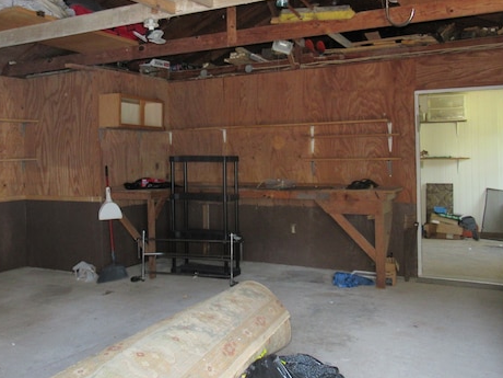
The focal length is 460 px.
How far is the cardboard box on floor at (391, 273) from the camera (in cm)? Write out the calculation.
Endpoints: (391, 257), (391, 285)
Real size ≈ 31.3 cm
Size in the image = 285 - 257 = 28 px
Distance from the camera = focal length · real size / size in the image = 460 · 31.3 / 28 = 514.2 cm
